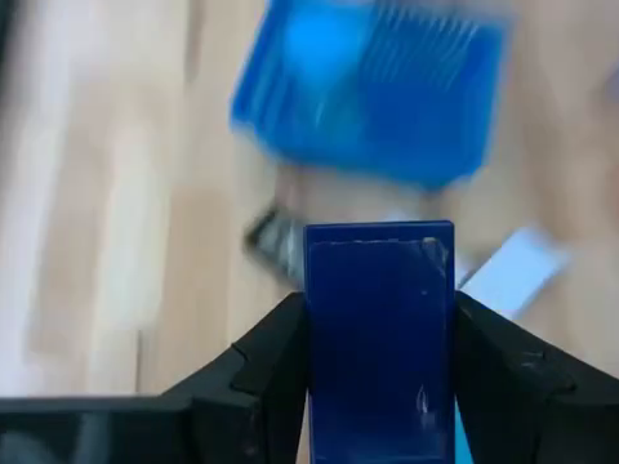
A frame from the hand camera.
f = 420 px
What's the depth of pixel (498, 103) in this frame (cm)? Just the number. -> 30.9
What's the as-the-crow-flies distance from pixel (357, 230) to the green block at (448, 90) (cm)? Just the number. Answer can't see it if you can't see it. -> can't see it
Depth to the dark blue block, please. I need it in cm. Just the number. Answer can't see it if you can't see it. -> 8.9
